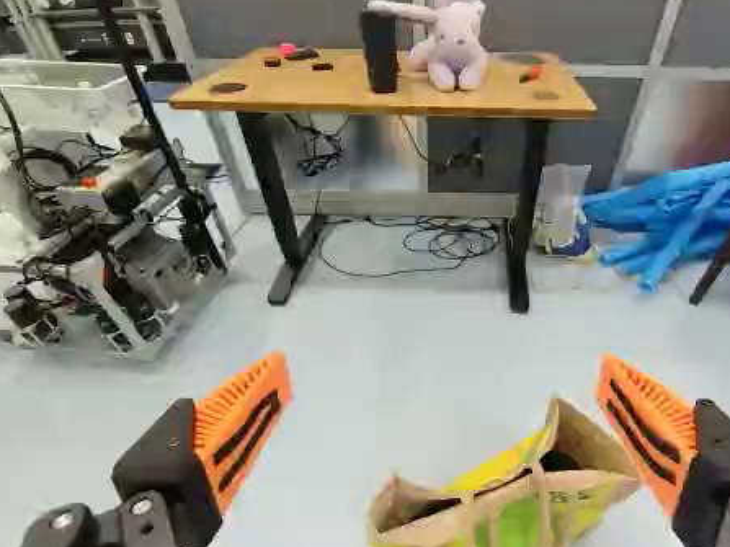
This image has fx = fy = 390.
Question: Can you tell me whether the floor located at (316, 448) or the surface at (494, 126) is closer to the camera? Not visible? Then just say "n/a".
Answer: floor located at (316, 448)

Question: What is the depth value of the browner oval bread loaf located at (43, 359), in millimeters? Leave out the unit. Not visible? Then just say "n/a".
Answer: n/a

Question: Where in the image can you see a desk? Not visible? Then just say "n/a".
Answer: (283, 87)

